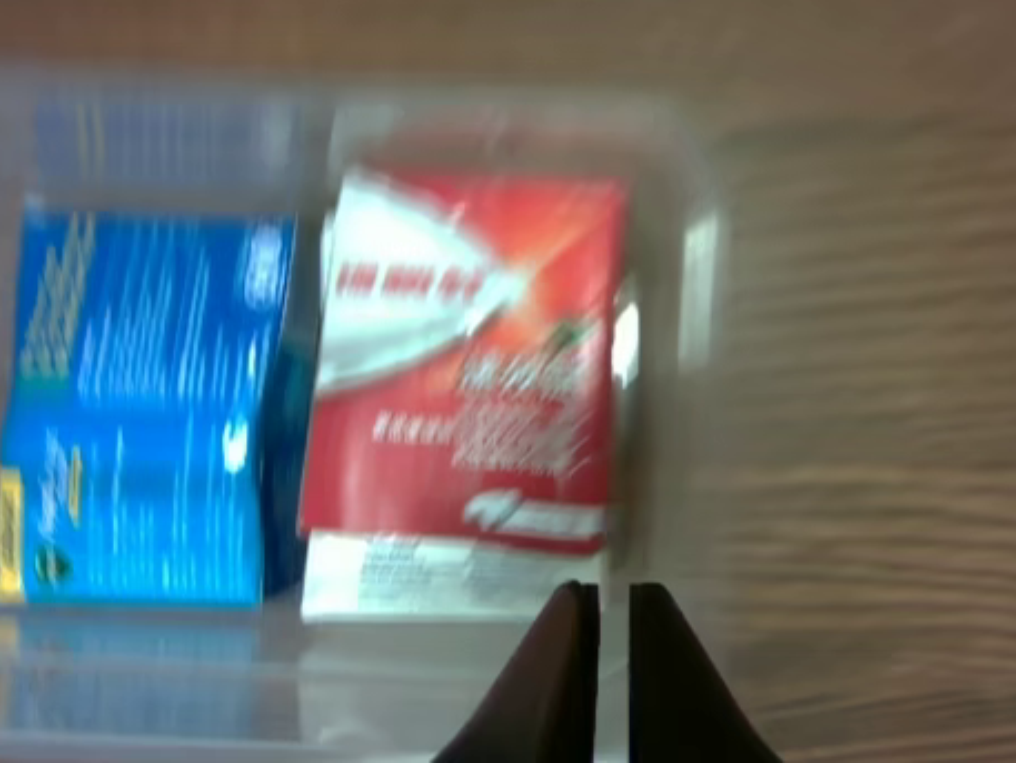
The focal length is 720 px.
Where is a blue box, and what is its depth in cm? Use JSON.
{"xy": [150, 303], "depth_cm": 20.4}
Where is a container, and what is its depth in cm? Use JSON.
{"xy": [105, 684], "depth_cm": 23.1}
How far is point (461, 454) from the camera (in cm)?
16.3
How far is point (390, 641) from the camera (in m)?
0.231
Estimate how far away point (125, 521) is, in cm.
19.9
